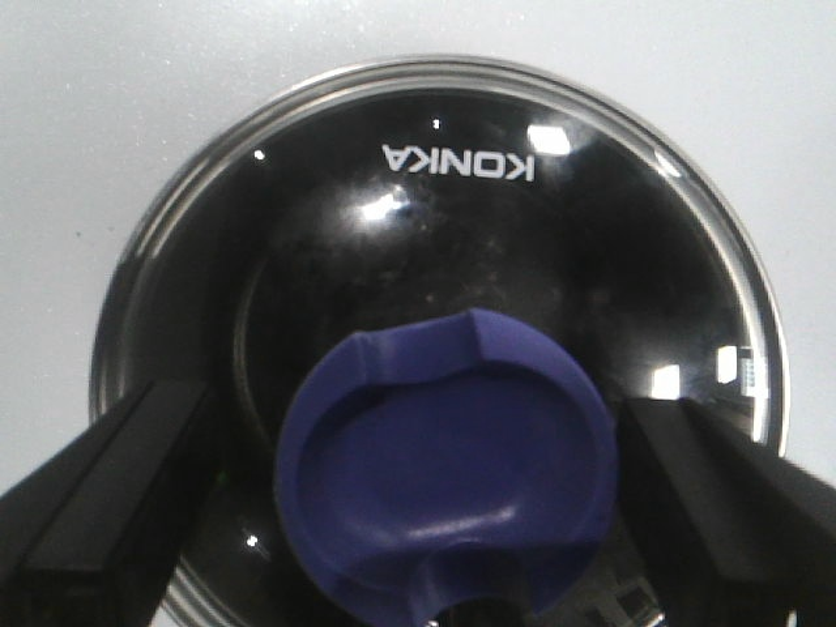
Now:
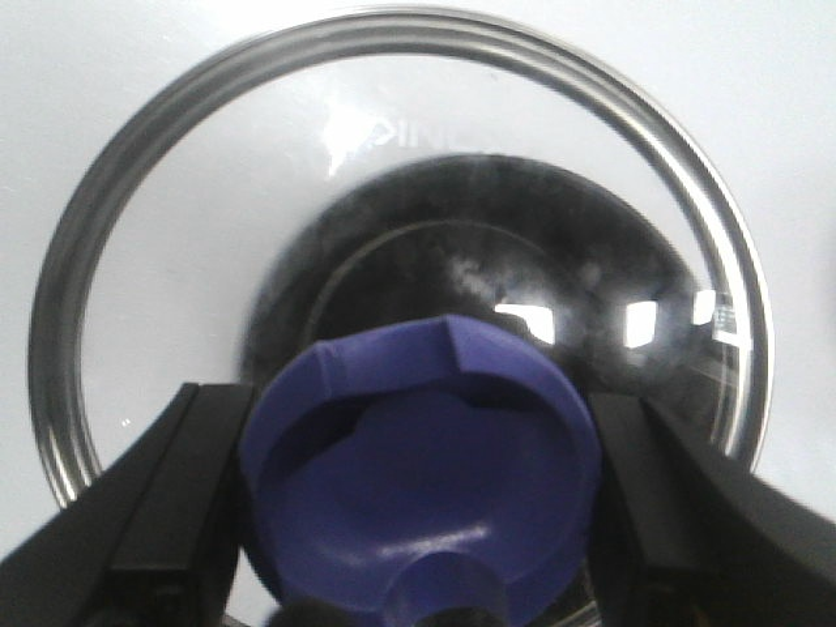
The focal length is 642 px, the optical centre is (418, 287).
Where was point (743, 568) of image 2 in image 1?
on the gripper
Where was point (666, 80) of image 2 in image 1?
out of view
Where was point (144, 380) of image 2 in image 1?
[48, 362]
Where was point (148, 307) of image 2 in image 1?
[45, 274]
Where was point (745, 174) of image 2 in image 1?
[799, 82]
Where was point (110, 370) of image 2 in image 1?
[7, 350]
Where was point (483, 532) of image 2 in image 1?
moved
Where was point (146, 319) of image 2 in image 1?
[45, 289]
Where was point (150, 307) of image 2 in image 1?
[49, 274]
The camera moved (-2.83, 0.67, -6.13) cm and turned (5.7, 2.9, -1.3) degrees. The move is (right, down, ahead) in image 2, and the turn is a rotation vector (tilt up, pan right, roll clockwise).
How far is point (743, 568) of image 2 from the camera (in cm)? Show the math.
In image 1: it moves with the camera, so can't triangulate
Depth by eye ≈ 7.9 cm
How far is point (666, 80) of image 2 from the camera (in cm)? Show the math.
In image 1: out of view, so can't triangulate
Depth by eye ≈ 31.3 cm
